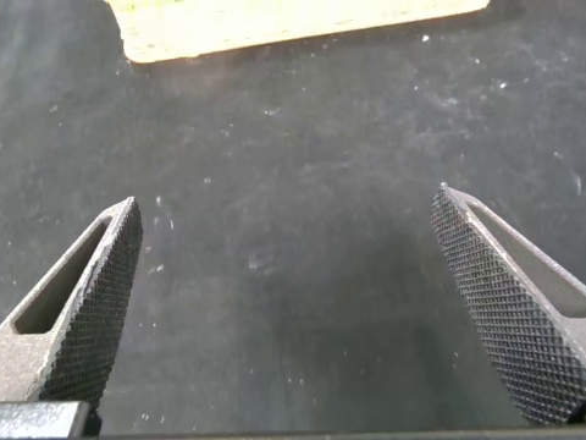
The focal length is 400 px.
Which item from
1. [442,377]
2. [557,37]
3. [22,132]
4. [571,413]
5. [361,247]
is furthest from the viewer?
[557,37]

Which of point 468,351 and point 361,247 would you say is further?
point 361,247

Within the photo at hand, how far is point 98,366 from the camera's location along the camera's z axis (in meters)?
0.084

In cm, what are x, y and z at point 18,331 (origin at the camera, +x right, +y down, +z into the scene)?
(-5.3, 2.2, 7.1)

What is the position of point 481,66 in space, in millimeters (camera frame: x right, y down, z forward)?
(177, -145, 388)

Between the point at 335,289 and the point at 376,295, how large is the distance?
0.027 meters

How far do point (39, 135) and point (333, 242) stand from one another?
0.289 meters

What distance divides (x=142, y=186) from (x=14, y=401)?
0.899 ft

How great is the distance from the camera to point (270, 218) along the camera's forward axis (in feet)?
0.981

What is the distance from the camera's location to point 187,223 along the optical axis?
29.6cm

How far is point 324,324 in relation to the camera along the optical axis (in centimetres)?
25.7

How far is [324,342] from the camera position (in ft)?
0.823

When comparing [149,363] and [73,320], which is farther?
[149,363]

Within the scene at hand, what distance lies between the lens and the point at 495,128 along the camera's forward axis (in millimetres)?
346

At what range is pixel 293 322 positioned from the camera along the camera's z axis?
0.844ft

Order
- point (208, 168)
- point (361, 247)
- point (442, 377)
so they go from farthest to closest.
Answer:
point (208, 168), point (361, 247), point (442, 377)

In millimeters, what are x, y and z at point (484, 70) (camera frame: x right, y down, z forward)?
(178, -140, 385)

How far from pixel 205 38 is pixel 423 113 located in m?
0.225

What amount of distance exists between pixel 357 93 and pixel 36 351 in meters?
0.352

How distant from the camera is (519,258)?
94 mm

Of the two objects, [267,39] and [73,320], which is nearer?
[73,320]

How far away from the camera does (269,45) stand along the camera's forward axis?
1.351 feet

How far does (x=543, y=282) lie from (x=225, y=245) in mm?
223
